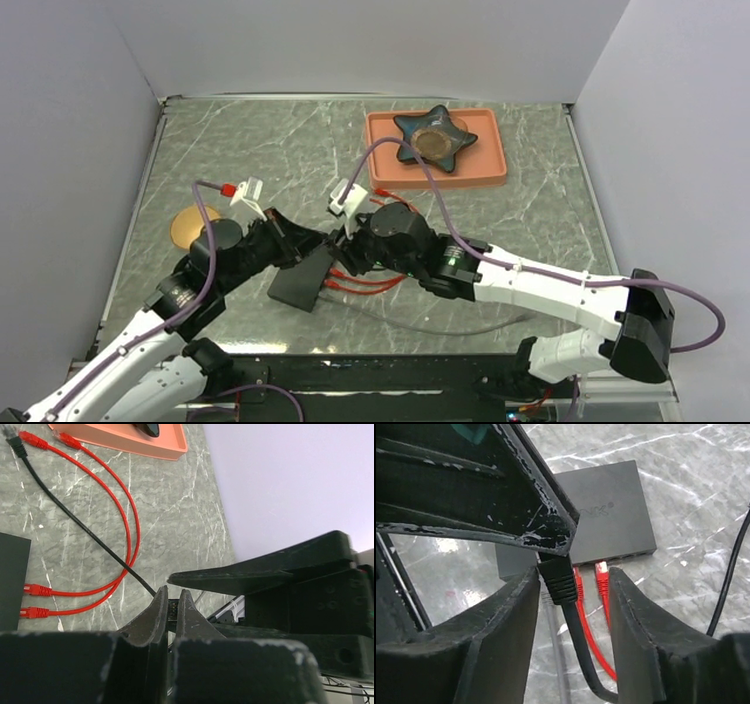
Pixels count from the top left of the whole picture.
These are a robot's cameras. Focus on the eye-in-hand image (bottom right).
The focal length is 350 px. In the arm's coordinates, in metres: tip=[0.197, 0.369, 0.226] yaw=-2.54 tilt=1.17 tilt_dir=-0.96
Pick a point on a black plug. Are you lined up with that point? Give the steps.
Black plug: pixel (557, 578)
Where the gripper would land if it went straight down: (571, 575)
Offset right in the image ≈ -0.005 m
Offset up in the image ≈ -0.002 m
Image right, in the arm's axes = (cos(yaw), sin(yaw)) = (cos(-2.54), sin(-2.54)) = (-0.824, -0.566)
Image up, in the arm's axes = (-sin(yaw), cos(yaw)) = (0.566, -0.824)
Move = offset right * image right + offset up * image up = -0.005 * (-0.824, -0.566) + (-0.002) * (0.566, -0.824) = (0.003, 0.004) m
New position = tip + move = (0.197, 0.369) + (0.003, 0.004) = (0.200, 0.373) m
Distance to move = sqrt(0.003^2 + 0.004^2) = 0.005 m
Lined up (within 0.02 m)? 0.005 < 0.02, so yes
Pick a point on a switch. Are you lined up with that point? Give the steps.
Switch: pixel (600, 507)
Where the gripper would land if it went straight down: (571, 575)
Offset right in the image ≈ 0.015 m
Offset up in the image ≈ 0.103 m
Image right, in the arm's axes = (cos(yaw), sin(yaw)) = (cos(-2.54), sin(-2.54)) = (-0.824, -0.566)
Image up, in the arm's axes = (-sin(yaw), cos(yaw)) = (0.566, -0.824)
Move = offset right * image right + offset up * image up = 0.015 * (-0.824, -0.566) + 0.103 * (0.566, -0.824) = (0.046, -0.093) m
New position = tip + move = (0.197, 0.369) + (0.046, -0.093) = (0.243, 0.276) m
Distance to move = sqrt(0.046^2 + (-0.093)^2) = 0.104 m
Lined up (within 0.02 m)? 0.104 >= 0.02, so no
